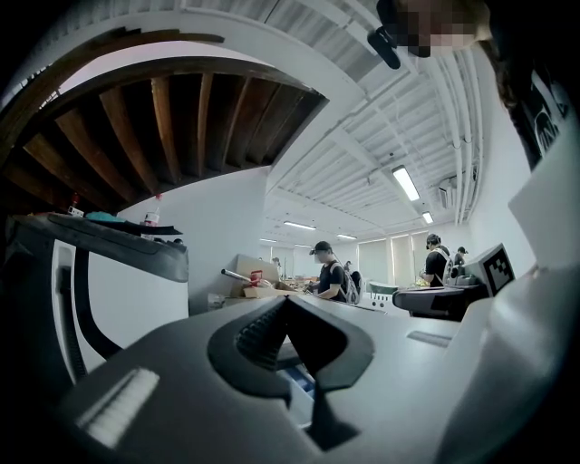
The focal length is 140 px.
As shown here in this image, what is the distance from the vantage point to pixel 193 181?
1.383 m

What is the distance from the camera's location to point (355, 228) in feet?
16.862

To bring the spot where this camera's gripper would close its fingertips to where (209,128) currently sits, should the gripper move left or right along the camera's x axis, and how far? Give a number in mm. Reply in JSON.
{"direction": "left", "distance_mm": 694}

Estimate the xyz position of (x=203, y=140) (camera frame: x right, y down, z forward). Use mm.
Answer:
(-764, -818, 1004)

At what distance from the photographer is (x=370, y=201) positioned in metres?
3.262

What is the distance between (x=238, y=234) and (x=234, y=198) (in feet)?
1.579

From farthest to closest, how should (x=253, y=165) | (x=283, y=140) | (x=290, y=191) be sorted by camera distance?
(x=290, y=191) > (x=253, y=165) > (x=283, y=140)

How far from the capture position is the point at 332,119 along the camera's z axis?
113.3cm

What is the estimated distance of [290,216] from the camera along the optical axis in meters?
4.362

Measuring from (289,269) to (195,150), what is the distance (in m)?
4.891

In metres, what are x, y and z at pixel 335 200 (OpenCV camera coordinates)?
(1.255, -0.769, 3.390)

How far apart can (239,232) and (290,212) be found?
102.01 inches

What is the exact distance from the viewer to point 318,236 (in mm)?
5513

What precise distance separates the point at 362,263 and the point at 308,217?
3165mm

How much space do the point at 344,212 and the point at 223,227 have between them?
347.9cm

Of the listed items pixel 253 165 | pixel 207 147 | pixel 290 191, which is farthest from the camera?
pixel 290 191

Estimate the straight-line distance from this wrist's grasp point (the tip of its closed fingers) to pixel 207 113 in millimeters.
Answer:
1345

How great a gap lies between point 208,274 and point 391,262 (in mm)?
5925

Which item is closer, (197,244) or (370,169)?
(197,244)

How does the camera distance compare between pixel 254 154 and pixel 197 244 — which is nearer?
pixel 197 244

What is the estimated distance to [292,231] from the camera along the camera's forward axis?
517.5 centimetres

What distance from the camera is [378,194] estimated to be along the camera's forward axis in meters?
2.879

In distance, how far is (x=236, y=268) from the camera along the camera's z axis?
1.498 m

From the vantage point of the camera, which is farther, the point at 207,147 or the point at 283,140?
the point at 283,140

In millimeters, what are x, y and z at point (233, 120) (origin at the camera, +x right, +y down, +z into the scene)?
(-447, -911, 915)

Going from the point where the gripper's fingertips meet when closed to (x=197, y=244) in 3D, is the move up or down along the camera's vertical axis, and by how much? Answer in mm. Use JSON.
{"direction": "down", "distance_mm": 105}

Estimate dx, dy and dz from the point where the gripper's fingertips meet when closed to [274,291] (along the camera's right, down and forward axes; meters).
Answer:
(-0.110, 0.421, 0.897)
